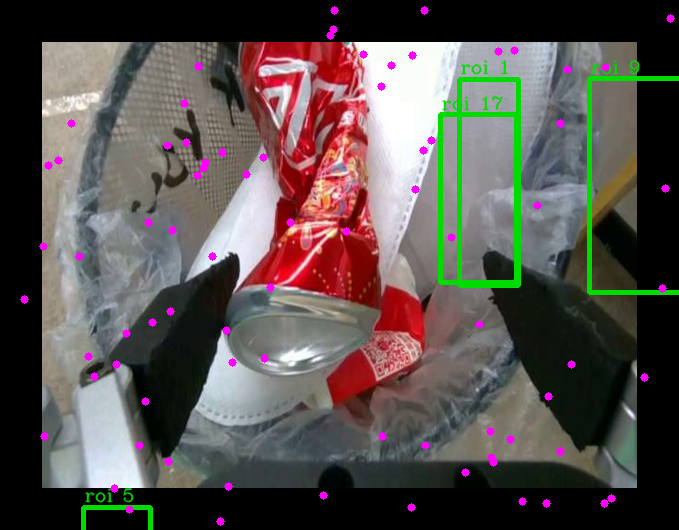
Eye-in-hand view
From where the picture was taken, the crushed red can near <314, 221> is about 11.4 cm away.
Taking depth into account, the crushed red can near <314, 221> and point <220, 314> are 4.3 cm apart.
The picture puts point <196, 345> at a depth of 9.1 cm.
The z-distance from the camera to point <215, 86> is 20.6 cm.
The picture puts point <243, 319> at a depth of 10.7 cm.
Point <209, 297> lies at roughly 10.0 cm from the camera.
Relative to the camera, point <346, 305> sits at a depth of 11.2 cm.
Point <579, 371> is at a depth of 7.7 cm.
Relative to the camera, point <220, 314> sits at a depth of 10.9 cm.
